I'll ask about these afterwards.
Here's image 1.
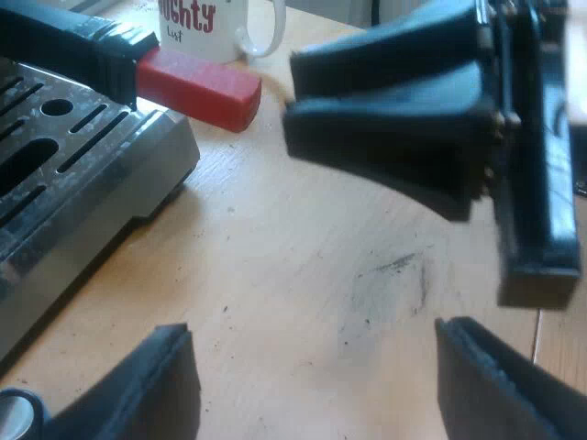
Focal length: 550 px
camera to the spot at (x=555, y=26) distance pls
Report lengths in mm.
174 mm
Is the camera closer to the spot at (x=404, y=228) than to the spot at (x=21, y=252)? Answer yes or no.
no
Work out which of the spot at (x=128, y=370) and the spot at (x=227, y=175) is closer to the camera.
the spot at (x=128, y=370)
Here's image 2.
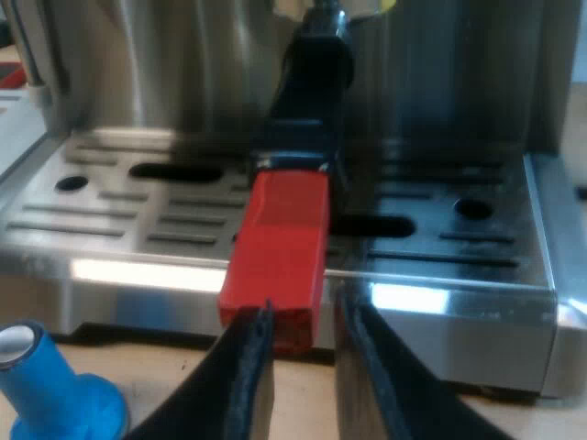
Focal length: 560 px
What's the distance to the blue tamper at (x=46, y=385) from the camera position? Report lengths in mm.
222 mm
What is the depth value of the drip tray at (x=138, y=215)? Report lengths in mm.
299 mm
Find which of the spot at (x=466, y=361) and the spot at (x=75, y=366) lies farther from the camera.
the spot at (x=75, y=366)
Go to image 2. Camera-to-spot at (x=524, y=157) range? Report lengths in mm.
317 mm
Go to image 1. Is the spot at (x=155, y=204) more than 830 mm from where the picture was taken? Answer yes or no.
no
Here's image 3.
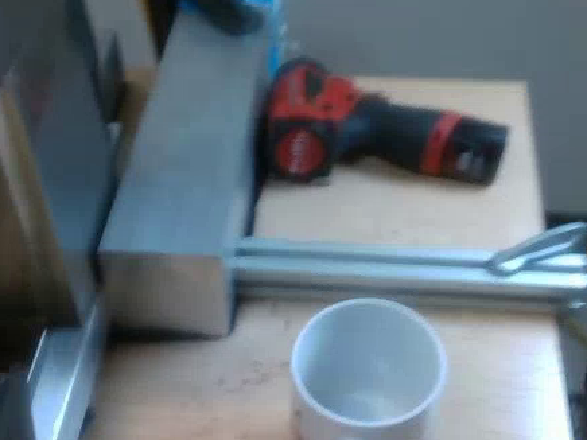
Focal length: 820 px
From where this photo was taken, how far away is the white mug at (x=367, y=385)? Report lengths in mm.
485 mm
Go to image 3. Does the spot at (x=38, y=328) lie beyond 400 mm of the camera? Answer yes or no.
yes
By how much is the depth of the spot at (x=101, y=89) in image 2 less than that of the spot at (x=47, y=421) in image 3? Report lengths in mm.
100 mm
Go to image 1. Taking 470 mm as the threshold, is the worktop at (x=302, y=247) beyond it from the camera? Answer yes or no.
no
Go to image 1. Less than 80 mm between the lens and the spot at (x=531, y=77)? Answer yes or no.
no
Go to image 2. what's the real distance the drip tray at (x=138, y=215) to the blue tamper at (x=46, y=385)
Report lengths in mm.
104 mm
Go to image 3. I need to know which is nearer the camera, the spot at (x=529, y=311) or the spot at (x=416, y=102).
the spot at (x=529, y=311)
